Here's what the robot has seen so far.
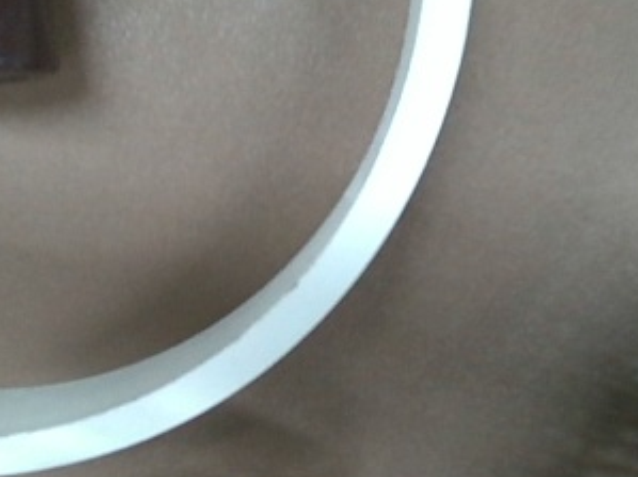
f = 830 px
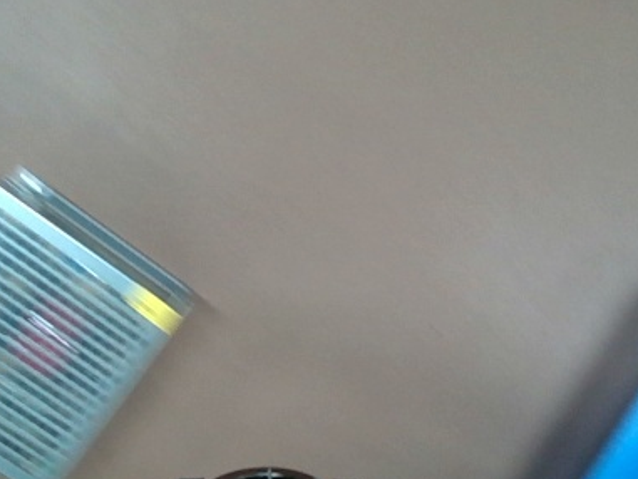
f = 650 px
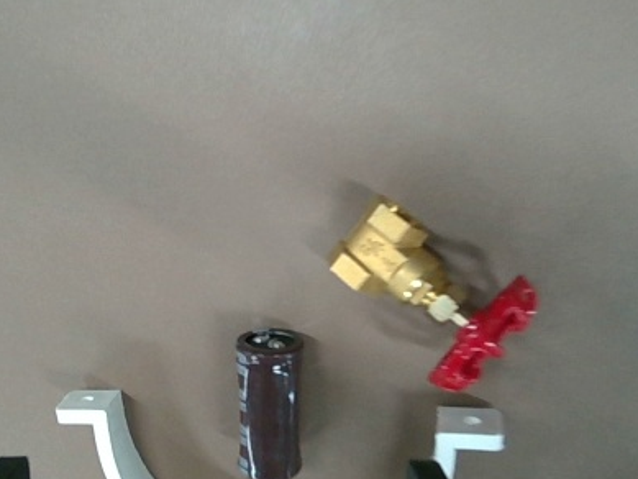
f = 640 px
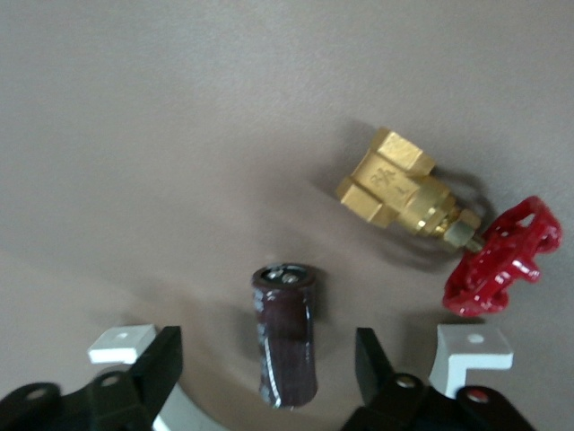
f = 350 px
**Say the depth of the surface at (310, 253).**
170 millimetres.

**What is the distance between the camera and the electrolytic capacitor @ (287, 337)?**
153 millimetres.

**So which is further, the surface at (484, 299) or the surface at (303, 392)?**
The surface at (303, 392).

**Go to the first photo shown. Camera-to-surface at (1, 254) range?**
147 millimetres.

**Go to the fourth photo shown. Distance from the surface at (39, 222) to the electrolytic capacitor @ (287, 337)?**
148 millimetres.

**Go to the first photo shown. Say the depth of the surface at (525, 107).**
148 millimetres.

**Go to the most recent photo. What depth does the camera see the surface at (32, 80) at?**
168 millimetres.

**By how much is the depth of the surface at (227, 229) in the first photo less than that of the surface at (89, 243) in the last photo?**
38 millimetres.

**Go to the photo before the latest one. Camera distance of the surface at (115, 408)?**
295 millimetres.

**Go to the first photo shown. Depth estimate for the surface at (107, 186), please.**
146 millimetres.

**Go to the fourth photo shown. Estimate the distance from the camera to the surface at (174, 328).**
150 millimetres.

